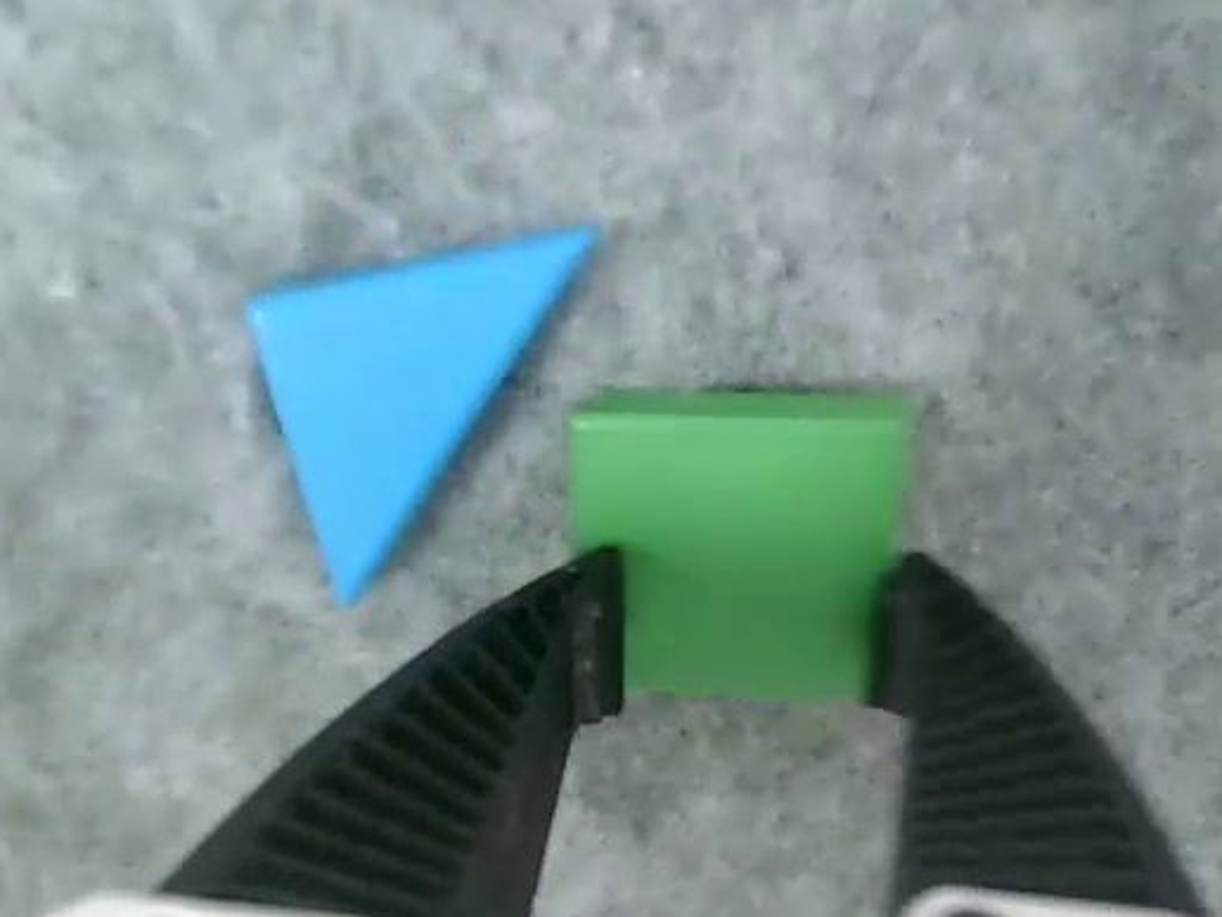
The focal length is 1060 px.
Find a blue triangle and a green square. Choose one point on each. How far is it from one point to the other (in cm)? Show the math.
Blue triangle: pixel (403, 380), depth ≈ 10.5 cm
Green square: pixel (740, 512), depth ≈ 11.2 cm
Offset in the image plane ≈ 3.6 cm
Depth offset = 11.2 − 10.5 = 0.7 cm
Distance = √(offset in the image plane² + depth offset²) = √(3.6² + 0.7²) = 3.7 cm
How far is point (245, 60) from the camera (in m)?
0.100
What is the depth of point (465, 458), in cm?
11.7
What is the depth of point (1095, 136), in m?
0.115
